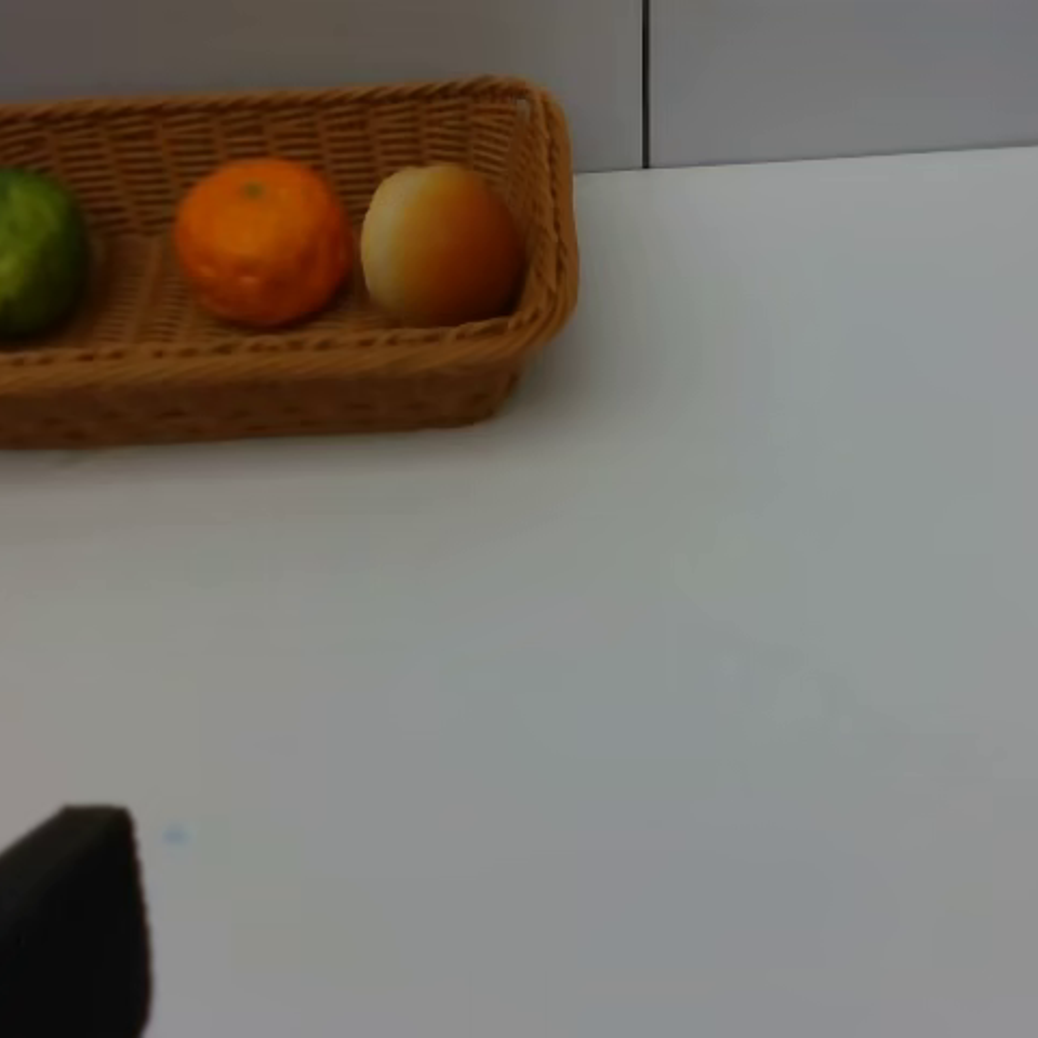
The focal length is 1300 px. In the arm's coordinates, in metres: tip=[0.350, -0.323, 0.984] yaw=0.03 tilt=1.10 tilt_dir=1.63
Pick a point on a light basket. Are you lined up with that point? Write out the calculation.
Light basket: at (208, 390)
Where the gripper would land if it went straight down: below the picture
Error right in the picture ≈ -0.158 m
Error up in the picture ≈ 0.314 m
Picture right, in the arm's axes = (cos(yaw), sin(yaw)) = (cos(0.03), sin(0.03)) = (1.000, 0.030)
Picture up, in the arm's axes = (-sin(yaw), cos(yaw)) = (-0.030, 1.000)
Move = error right × picture right + error up × picture up = -0.158 × (1.000, 0.030) + 0.314 × (-0.030, 1.000) = (-0.167, 0.309) m
New position = tip + move = (0.350, -0.323) + (-0.167, 0.309) = (0.183, -0.014) m
Length of the move = √((-0.167)² + 0.309²) = 0.351 m
Lined up (within 0.02 m)? 0.351 ≥ 0.02, so no
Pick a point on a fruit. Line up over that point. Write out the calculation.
Fruit: at (442, 245)
Where the gripper would land if it went straight down: below the picture
Error right in the picture ≈ -0.068 m
Error up in the picture ≈ 0.373 m
Picture right, in the arm's axes = (cos(yaw), sin(yaw)) = (cos(0.03), sin(0.03)) = (1.000, 0.030)
Picture up, in the arm's axes = (-sin(yaw), cos(yaw)) = (-0.030, 1.000)
Move = error right × picture right + error up × picture up = -0.068 × (1.000, 0.030) + 0.373 × (-0.030, 1.000) = (-0.079, 0.371) m
New position = tip + move = (0.350, -0.323) + (-0.079, 0.371) = (0.271, 0.048) m
Length of the move = √((-0.079)² + 0.371²) = 0.379 m
Lined up before moving (within 0.02 m)? 0.379 ≥ 0.02, so no
